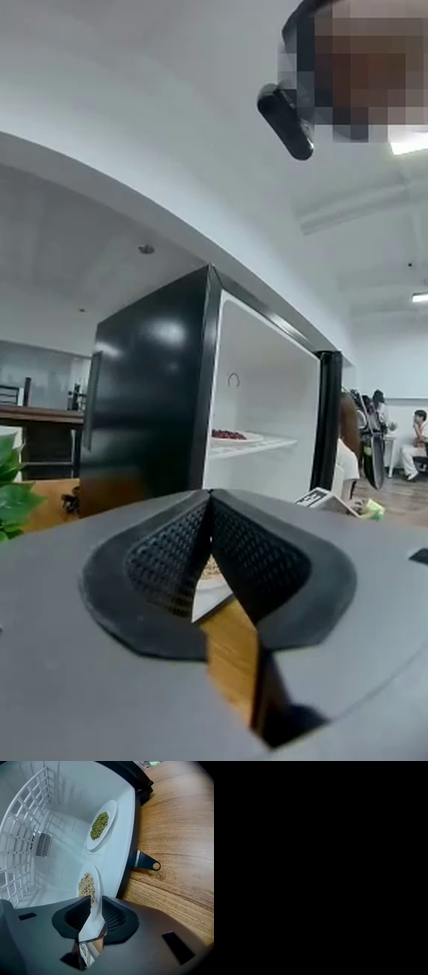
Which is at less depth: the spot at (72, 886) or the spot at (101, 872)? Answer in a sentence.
Between the spot at (72, 886) and the spot at (101, 872), the one that comes first in depth is the spot at (101, 872).
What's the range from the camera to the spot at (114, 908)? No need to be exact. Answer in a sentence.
The spot at (114, 908) appears at a camera distance of 8 centimeters.
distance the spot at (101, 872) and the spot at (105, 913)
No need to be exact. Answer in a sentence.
A string stretched from the spot at (101, 872) to the spot at (105, 913) would measure 8 centimeters.
